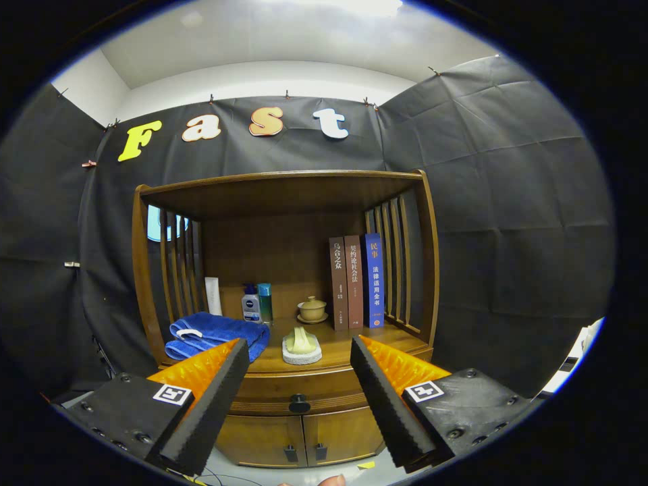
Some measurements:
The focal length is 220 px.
For this image, determine the depth of the surface at (252, 153).

1021 mm

Checking: how far is the dark knob at pixel (298, 403) from my camera right now?

297 mm

checking depth order, the surface at (479, 308) or the countertop at pixel (333, 346) nearer the camera?

the countertop at pixel (333, 346)

Depth check: which is nearer the camera, the surface at (468, 324) or the surface at (290, 366)?

the surface at (290, 366)

What is the distance between the camera and the surface at (471, 300)?

775 mm

Which lies at the greater depth: the surface at (133, 288) or the surface at (260, 329)?

the surface at (133, 288)

